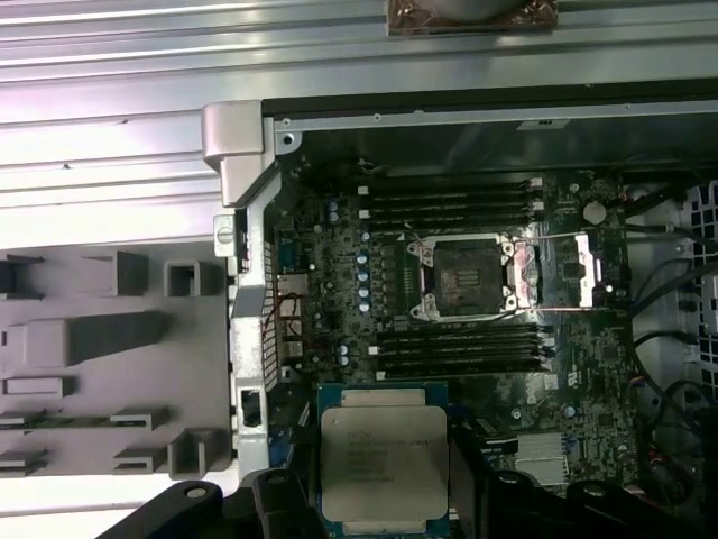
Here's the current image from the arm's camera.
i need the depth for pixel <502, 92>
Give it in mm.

~243 mm

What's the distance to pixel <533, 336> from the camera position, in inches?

~15.2 in

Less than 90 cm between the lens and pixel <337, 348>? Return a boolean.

true

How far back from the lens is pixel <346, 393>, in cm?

~15.3 cm

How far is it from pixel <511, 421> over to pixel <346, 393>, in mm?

~287 mm

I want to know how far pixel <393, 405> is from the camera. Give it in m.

~0.153 m

